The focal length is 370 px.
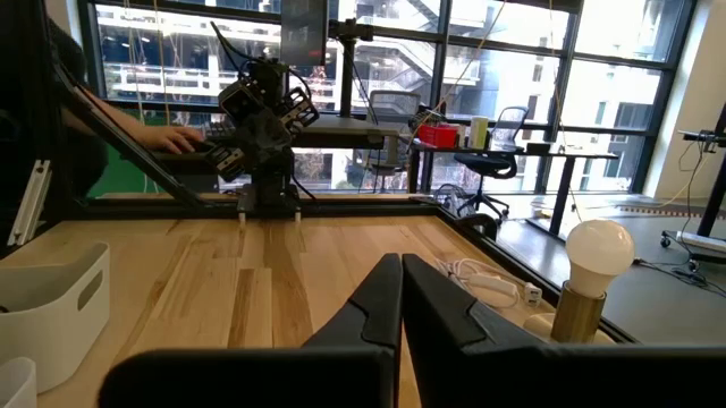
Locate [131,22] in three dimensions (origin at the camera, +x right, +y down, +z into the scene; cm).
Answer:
(-207.0, -158.3, 315.2)

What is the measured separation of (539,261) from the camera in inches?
110.16

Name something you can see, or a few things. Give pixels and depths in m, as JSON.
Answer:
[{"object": "bulb", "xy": [590, 278], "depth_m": 0.351}]

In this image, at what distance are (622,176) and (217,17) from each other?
5246 millimetres

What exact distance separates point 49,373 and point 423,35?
409.7 centimetres

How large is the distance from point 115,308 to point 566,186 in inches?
133.32

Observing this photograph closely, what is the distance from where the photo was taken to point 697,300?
2.359m

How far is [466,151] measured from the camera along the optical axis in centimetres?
257.0

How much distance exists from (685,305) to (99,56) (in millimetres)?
4834

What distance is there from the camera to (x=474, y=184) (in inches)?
154.86

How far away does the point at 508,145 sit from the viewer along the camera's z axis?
8.982 ft

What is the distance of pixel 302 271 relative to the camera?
1.780 feet

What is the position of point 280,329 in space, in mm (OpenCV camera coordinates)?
(-99, 138, 407)

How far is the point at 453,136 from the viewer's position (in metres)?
2.495

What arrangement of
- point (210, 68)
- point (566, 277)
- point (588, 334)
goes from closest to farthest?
point (588, 334) < point (566, 277) < point (210, 68)

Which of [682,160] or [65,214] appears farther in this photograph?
[682,160]

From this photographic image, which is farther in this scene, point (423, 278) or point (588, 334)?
point (588, 334)

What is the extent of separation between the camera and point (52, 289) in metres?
0.390
